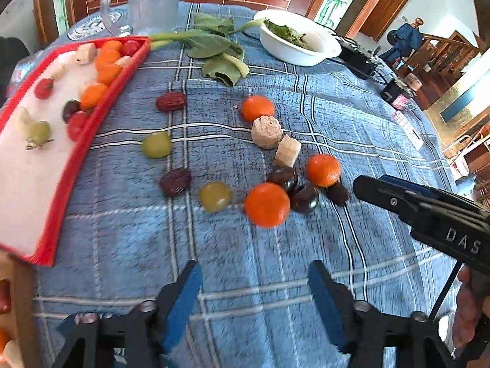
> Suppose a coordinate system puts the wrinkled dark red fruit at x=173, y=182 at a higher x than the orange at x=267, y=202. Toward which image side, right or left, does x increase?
left
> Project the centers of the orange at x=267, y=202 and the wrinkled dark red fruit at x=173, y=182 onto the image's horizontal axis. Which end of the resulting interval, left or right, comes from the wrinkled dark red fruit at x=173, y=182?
left
